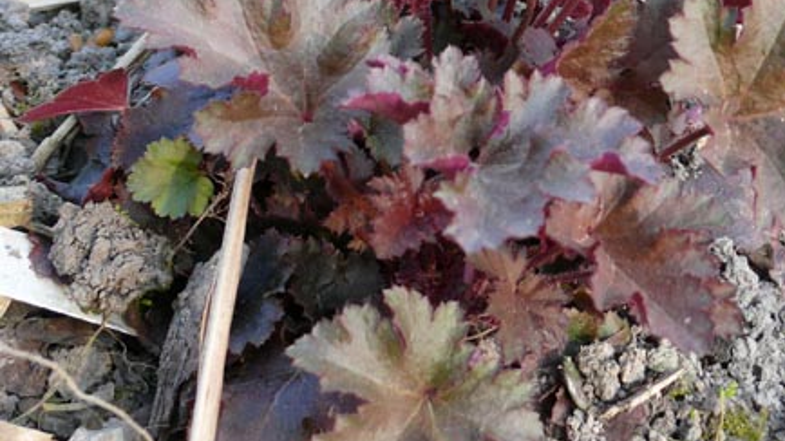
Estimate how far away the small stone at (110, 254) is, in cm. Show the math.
Opposite edges: (47, 258), (172, 258)
True size ~ 4.4 cm
Apparent size = 172 - 47 = 125 px
Focal length ~ 1500 px
Distance from the camera = focal length * true size / apparent size = 1500 * 4.4 / 125 = 52.8 cm
